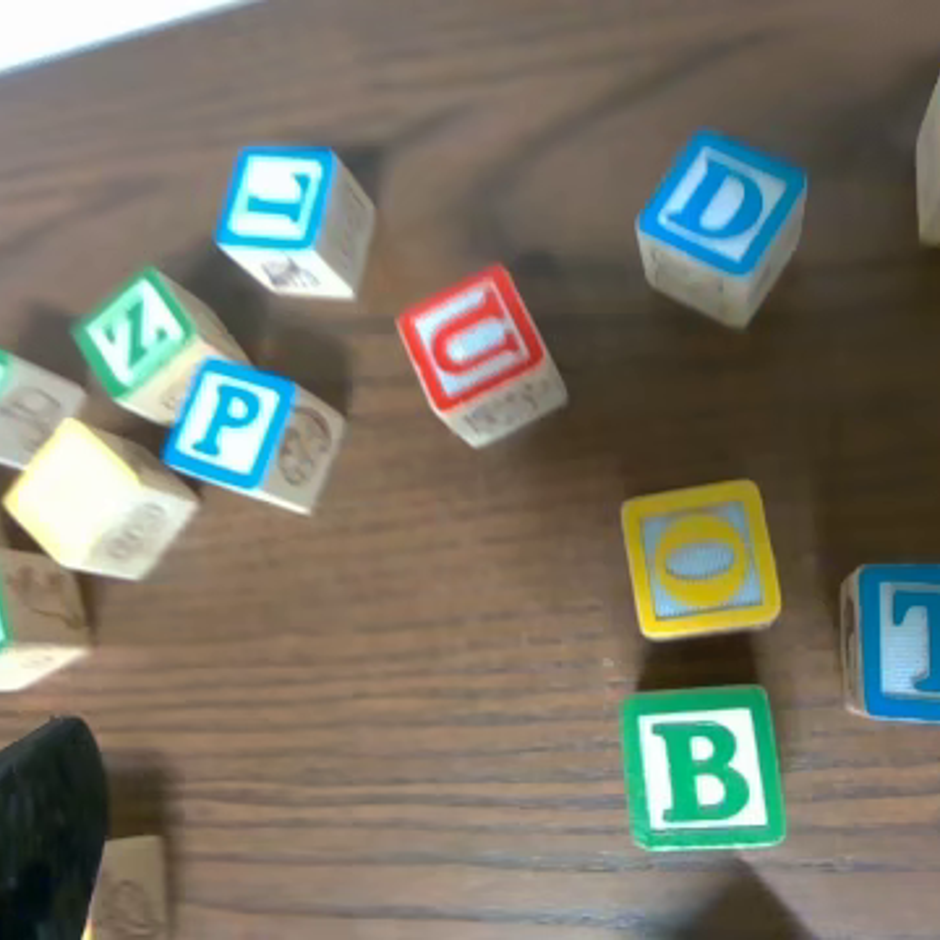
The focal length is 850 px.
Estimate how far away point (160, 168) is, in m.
0.281
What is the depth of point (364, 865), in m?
0.210
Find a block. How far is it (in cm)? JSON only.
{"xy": [719, 225], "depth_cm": 19.6}
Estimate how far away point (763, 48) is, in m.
0.237
